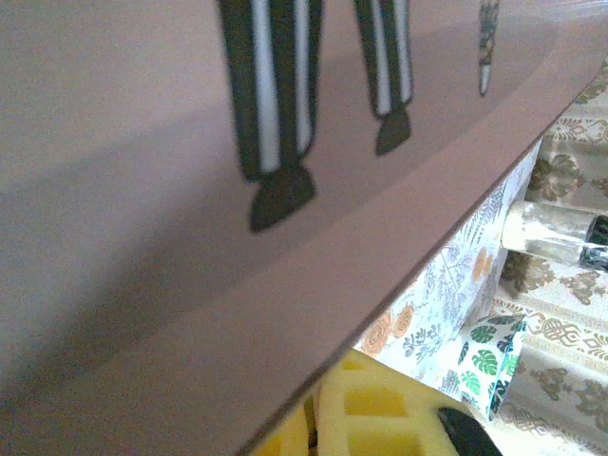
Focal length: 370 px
Input: Distance from camera to pixel <535, 386> minus distance to pixel <330, 393>: what is it? A rough figure will do.
Output: Pixel <535, 386> sits 46 cm further back.
Input: In this picture, how far from the camera is pixel <582, 312>? A rough figure will do.
Output: Roughly 50 cm.
Input: Camera distance of pixel <593, 175>? A rough figure will do.
Output: Around 51 cm.
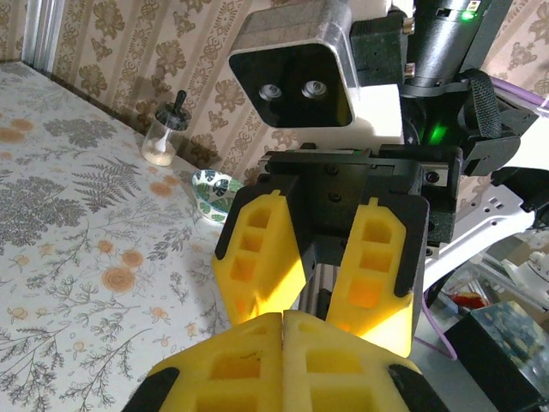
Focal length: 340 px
Input: In this picture, how far from the camera is pixel <82, 266>? A rough figure will do.
Output: Roughly 41 cm.
Input: Camera distance of pixel <36, 372>? A rough figure will do.
Output: Around 31 cm.
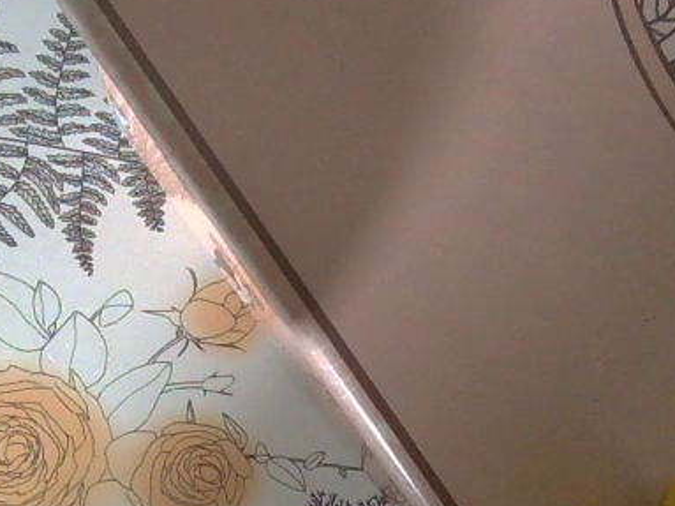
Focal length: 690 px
Input: In this picture, how far from the camera is pixel <533, 46>? A rough figure will do.
Output: Roughly 10 cm.
Input: Camera distance of pixel <365, 258>? A rough figure will do.
Output: Around 9 cm.
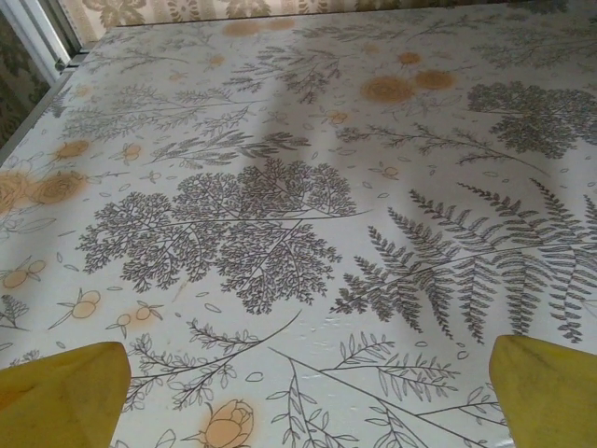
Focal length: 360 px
Input: In this picture, how far from the camera is pixel <366, 309>? A rough figure will do.
Output: Roughly 17 cm.
Input: Camera distance of pixel <352, 198>? A rough figure will do.
Output: Around 21 cm.
